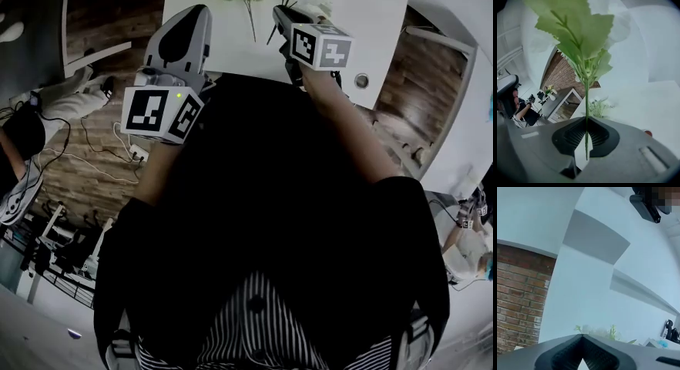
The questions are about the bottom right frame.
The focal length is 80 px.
(1) Checking: how far is the spot at (535, 306) from my camera right now (meters)? Tell me briefly.
Solution: The distance between the lens and the spot at (535, 306) is 0.539 m.
(2) Camera distance of the spot at (578, 228) (meters)? Tell me briefly.
Solution: The distance from the camera to the spot at (578, 228) is 0.443 m.
(3) What's the camera depth reading for the spot at (631, 316) (meters)? Tell me briefly.
Solution: Looking through the camera, the spot at (631, 316) is about 0.942 m away.
